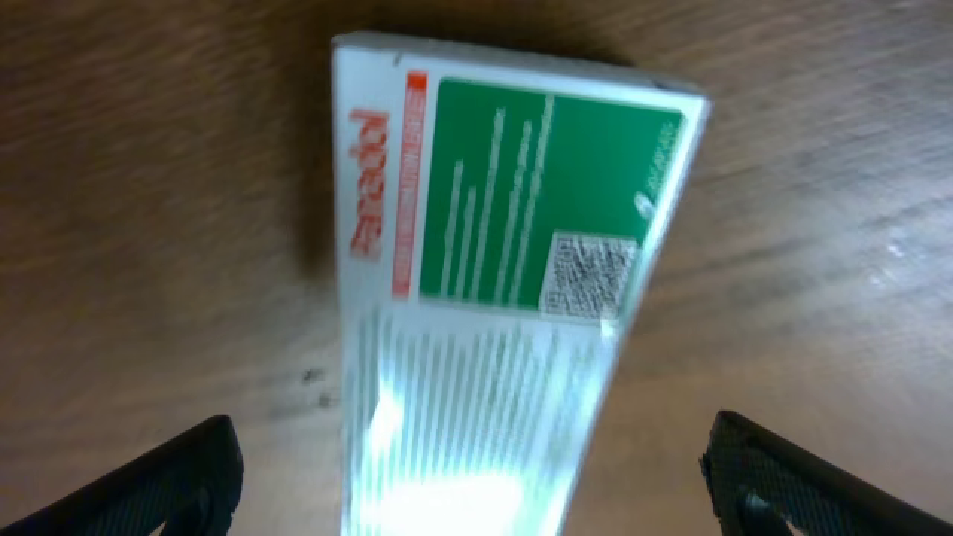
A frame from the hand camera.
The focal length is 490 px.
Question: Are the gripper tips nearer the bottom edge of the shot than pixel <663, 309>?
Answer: Yes.

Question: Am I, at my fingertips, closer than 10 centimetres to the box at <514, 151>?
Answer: Yes.

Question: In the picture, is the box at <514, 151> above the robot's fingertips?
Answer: Yes.

